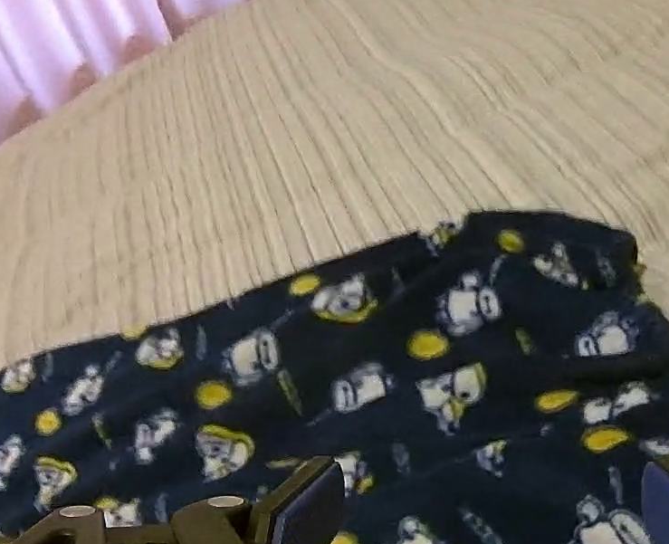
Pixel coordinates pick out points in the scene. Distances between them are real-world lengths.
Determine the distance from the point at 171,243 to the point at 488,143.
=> 14.6 inches
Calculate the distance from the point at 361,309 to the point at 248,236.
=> 8.2 inches
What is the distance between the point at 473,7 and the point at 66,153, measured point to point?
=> 28.2 inches
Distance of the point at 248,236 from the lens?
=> 28.1 inches
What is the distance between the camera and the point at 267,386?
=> 21.2 inches
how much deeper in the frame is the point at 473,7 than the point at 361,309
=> 13.6 inches
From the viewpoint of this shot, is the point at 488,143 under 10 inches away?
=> no
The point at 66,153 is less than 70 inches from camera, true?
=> yes
